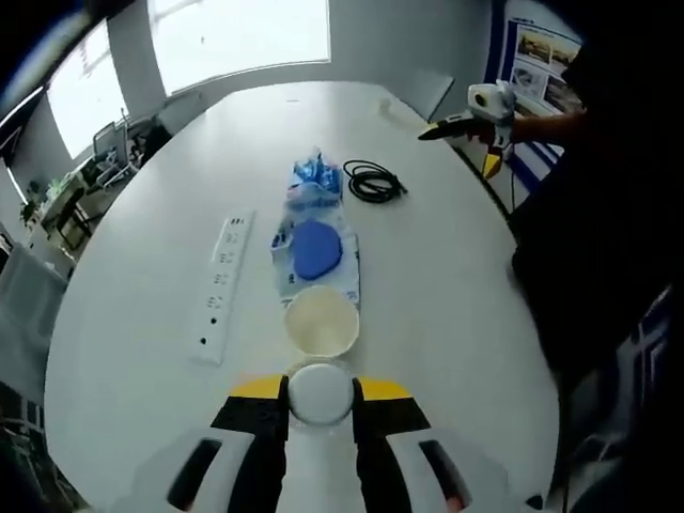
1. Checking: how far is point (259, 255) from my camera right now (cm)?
approximately 36.7 cm
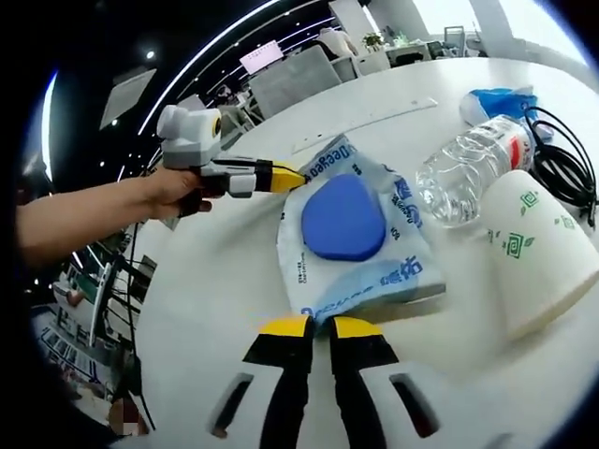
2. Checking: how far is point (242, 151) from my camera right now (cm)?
approximately 65.1 cm
